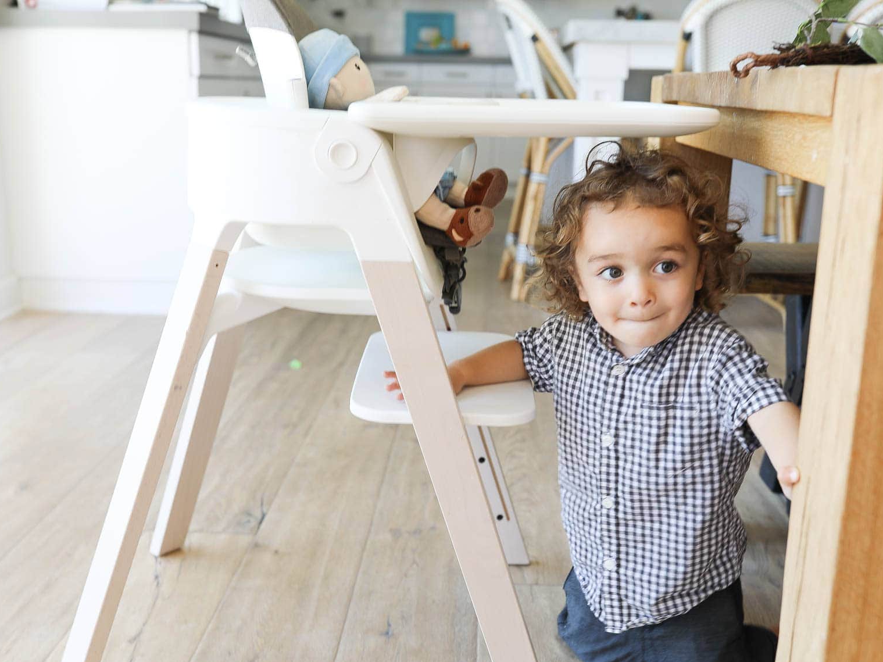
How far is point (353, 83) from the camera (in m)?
0.956
